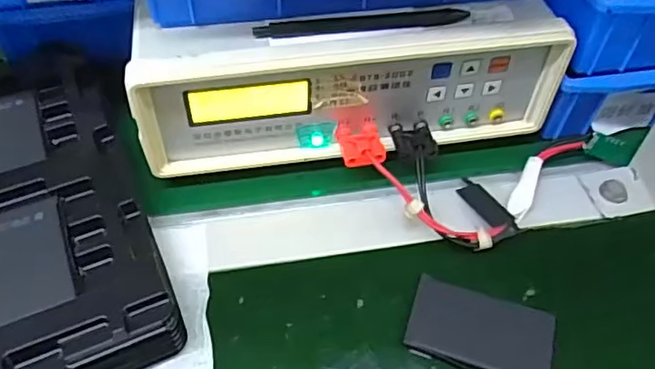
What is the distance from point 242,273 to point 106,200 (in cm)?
9.7

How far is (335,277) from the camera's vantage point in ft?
1.233

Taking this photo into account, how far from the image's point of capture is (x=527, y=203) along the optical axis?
0.405 metres

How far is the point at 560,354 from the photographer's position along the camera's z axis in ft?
1.142

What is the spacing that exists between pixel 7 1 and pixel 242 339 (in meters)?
0.318

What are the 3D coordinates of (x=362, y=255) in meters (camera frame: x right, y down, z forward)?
(0.023, 0.047, 0.385)

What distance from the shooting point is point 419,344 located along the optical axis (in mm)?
344

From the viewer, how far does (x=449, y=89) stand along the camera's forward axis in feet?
1.316

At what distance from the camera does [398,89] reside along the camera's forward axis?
15.59 inches

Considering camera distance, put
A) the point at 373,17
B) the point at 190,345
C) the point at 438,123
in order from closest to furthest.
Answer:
the point at 190,345
the point at 373,17
the point at 438,123

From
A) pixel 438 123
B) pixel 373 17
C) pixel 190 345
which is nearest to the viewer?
pixel 190 345

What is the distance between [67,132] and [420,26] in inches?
9.94

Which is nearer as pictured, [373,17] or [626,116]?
[373,17]

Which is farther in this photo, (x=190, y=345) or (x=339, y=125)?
(x=339, y=125)

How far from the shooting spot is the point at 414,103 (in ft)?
1.336

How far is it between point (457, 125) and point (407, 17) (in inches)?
3.54

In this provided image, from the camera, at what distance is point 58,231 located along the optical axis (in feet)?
1.127

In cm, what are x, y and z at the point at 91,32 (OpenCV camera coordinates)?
(-19.2, -12.4, 46.2)

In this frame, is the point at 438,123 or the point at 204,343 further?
the point at 438,123

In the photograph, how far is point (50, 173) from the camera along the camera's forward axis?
1.234 ft

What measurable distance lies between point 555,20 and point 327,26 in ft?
0.483

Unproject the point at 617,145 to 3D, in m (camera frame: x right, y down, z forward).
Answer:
(0.209, -0.029, 0.431)

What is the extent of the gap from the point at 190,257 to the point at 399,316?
5.41 inches
